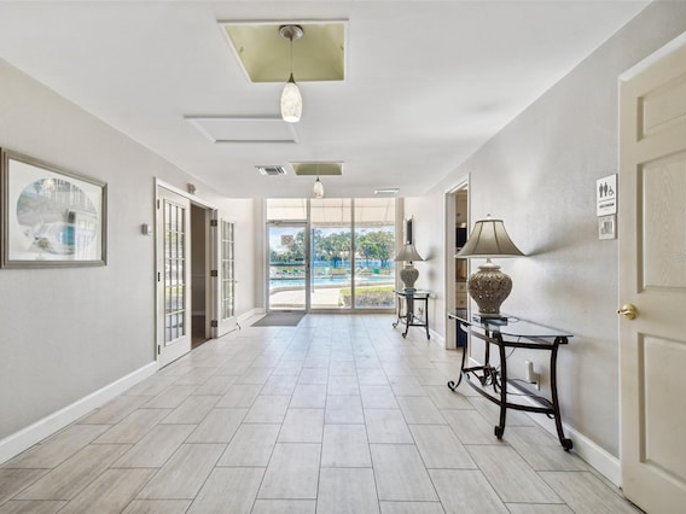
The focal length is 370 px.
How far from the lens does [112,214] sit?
3.25 metres

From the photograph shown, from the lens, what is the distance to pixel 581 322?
229cm

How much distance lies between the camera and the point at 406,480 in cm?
201

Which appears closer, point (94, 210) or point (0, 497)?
point (0, 497)

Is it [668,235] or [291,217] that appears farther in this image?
[291,217]

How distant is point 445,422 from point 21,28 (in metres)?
3.55

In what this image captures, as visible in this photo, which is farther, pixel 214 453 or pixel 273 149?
pixel 273 149

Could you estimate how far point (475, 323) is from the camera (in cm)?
293

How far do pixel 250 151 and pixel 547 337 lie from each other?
128 inches

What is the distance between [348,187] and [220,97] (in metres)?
3.44

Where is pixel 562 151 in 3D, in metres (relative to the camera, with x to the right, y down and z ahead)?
(1.46, -0.71, 2.49)

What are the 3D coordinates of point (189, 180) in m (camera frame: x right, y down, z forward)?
(-2.08, -1.04, 4.89)

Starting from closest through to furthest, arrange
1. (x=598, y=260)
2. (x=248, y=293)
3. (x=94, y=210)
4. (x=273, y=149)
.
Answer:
1. (x=598, y=260)
2. (x=94, y=210)
3. (x=273, y=149)
4. (x=248, y=293)

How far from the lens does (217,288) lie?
584 cm

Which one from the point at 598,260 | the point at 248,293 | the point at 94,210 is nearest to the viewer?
the point at 598,260

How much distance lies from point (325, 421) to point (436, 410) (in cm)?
92

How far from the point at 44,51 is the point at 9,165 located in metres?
0.71

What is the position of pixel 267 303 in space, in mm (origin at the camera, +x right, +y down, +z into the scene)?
(-1821, 1113, 8737)

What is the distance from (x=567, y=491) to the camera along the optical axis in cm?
195

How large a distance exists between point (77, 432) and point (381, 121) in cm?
331

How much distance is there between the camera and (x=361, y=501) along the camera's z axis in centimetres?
183

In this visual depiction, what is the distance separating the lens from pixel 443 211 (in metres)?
5.27

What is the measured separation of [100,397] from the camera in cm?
302
